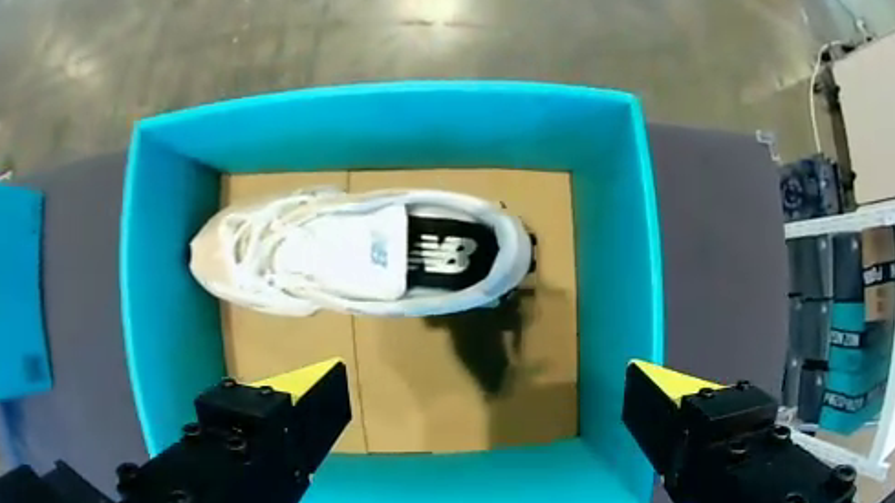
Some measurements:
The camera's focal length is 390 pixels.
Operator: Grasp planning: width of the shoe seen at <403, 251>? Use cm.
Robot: 7.9
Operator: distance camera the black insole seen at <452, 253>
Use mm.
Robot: 302
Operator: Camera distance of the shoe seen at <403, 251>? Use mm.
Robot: 245
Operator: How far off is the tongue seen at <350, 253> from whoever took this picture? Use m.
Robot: 0.243
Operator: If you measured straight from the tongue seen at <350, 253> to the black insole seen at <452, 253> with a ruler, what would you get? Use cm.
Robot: 8.7
